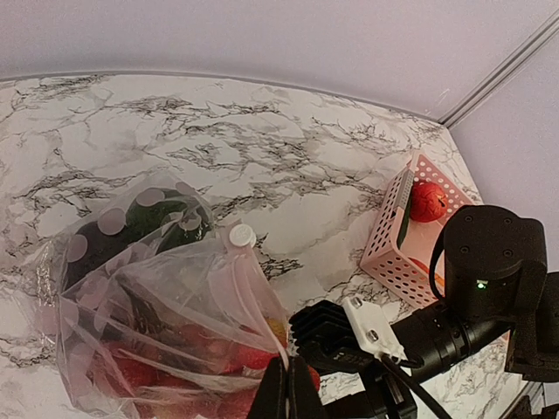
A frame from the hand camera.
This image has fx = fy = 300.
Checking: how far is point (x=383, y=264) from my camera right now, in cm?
35.4 centimeters
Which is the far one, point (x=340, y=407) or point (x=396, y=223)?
point (x=396, y=223)
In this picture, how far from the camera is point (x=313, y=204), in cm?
40.5 centimeters
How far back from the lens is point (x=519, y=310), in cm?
15.1 centimeters
